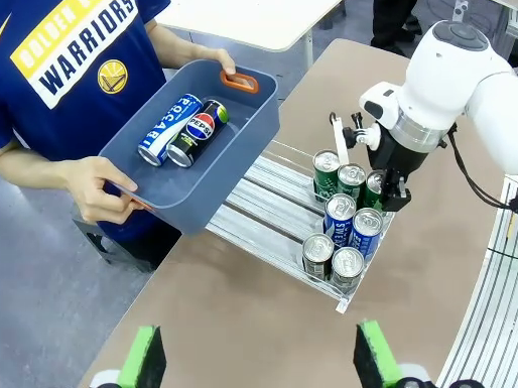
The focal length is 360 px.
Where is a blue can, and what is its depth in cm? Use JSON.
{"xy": [167, 130], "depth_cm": 57.6}
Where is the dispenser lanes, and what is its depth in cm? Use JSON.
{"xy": [260, 189], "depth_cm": 79.5}
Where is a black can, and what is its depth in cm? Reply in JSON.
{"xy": [196, 132], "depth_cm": 56.7}
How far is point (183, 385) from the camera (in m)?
0.63
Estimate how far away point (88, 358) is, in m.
1.56
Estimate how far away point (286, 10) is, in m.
1.16
